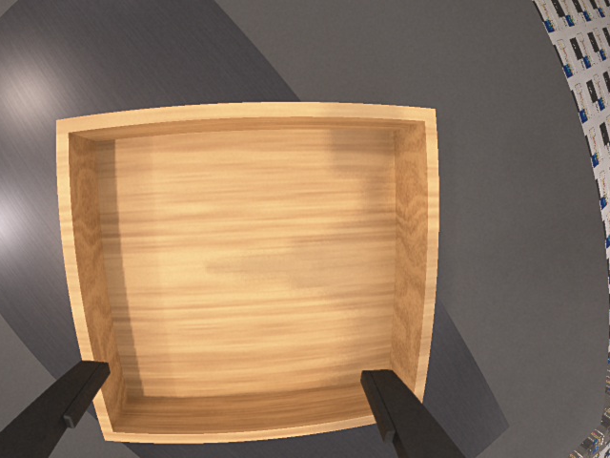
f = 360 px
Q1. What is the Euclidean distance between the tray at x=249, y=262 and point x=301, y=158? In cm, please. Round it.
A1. Close to 7 centimetres.

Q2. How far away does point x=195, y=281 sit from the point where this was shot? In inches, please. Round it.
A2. Estimated at 8 inches.

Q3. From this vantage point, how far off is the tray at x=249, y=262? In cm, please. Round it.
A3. Around 20 centimetres.

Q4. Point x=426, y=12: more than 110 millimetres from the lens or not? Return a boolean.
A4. True

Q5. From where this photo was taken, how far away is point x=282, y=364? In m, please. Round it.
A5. Maybe 0.21 metres.

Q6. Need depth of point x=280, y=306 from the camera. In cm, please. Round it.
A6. Roughly 21 centimetres.

